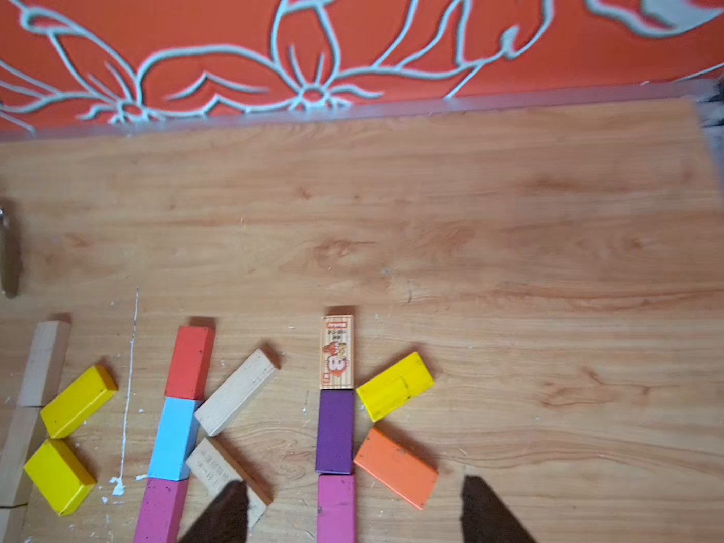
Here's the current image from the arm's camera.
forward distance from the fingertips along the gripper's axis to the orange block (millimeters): 127
